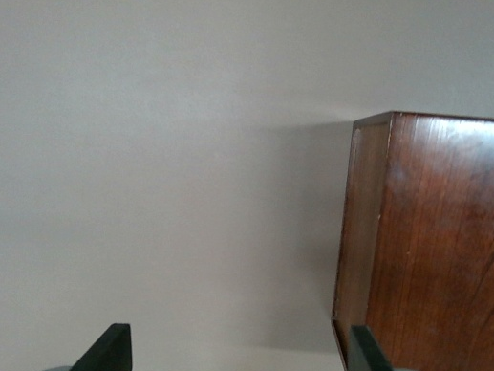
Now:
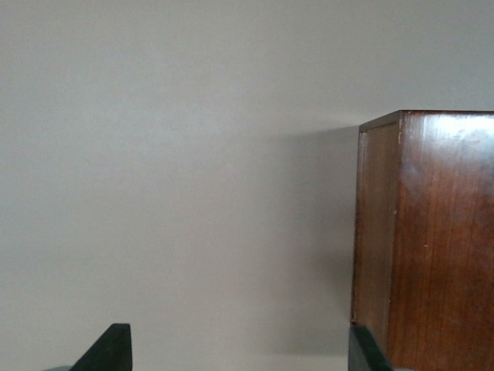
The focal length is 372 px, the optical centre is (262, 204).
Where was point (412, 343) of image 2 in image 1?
[387, 350]
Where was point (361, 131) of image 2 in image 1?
[355, 127]
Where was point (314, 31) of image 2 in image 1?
[314, 19]
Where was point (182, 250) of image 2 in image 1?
[166, 238]
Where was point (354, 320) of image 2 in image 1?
[334, 319]
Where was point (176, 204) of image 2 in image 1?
[161, 190]
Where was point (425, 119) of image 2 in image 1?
[417, 122]
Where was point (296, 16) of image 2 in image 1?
[296, 2]
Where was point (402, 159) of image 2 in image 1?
[390, 162]
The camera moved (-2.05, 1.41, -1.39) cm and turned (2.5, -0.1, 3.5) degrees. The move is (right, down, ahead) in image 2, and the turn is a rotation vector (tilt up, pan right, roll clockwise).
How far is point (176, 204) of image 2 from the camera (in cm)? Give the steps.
Same point in image 1: (161, 190)
Lens distortion: small
Without the rotation = (161, 190) rotated by (-2.5, 0.1, -3.5) degrees = (162, 212)
Shift in x = 162 - 176 = -14 px
Pixels from centre = 162 - 262 = -100 px
Depth = (focal length * move right - pixels from centre * move ahead) / shift = (372 * (-2.05) - (-100) * (-1.39)) / (-14) = (-762.6 - 139) / (-14) = -901.6 / (-14) = 64.4 cm
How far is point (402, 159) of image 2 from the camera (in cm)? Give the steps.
Same point in image 1: (390, 162)
Lens distortion: small
Without the rotation = (390, 162) rotated by (-2.5, 0.1, -3.5) degrees = (388, 171)
Shift in x = 388 - 402 = -14 px
Pixels from centre = 388 - 262 = 126 px
Depth = (focal length * move right - pixels from centre * move ahead) / shift = (372 * (-2.05) - 126 * (-1.39)) / (-14) = (-762.6 - (-175.14)) / (-14) = -587.46 / (-14) = 42.0 cm
